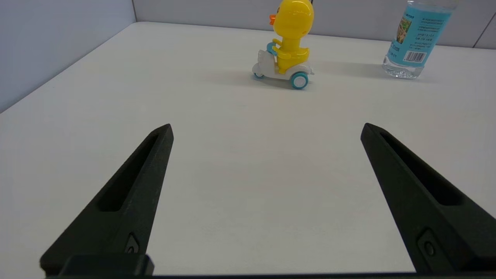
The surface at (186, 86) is 0.0cm above the table.
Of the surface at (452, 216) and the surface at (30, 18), the surface at (452, 216) is higher.
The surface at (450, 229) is 12.5cm above the table.
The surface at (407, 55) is 4.1cm above the table.
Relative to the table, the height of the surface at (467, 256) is 12.5cm.
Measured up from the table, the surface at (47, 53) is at 3.3cm.
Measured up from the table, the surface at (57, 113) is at 0.0cm.
